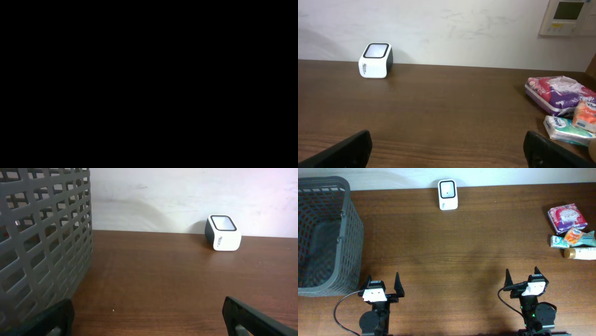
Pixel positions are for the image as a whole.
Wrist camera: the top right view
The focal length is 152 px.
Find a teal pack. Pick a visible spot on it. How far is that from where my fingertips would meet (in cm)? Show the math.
Where the fingertips would meet: at (445, 139), depth ~ 9.5 cm
Teal pack: at (565, 129), depth ~ 28.5 cm
Ahead = object depth - fingertip depth = 28.5 - 9.5 = 19.0 cm
Right of the fingertips ~ 22.7 cm
Down from the fingertips ~ 5.2 cm
Distance = sqrt(ahead**2 + right**2 + down**2) = sqrt(19.0**2 + 22.7**2 + 5.2**2) = 30.1 cm
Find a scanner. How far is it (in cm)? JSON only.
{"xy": [376, 60], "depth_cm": 48.8}
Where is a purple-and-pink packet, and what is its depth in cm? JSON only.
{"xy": [559, 93], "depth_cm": 35.2}
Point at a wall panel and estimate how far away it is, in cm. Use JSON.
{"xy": [567, 17], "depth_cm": 51.0}
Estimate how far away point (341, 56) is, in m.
0.624
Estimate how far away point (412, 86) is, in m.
0.473
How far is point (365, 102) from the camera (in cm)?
39.6
